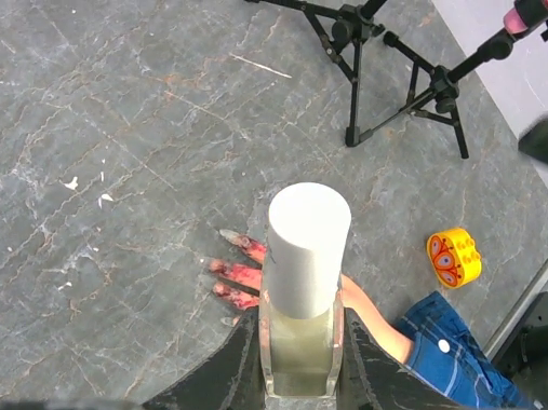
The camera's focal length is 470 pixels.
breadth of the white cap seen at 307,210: 0.6 inches
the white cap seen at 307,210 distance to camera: 3.4 inches
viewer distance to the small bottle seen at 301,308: 4.0 inches
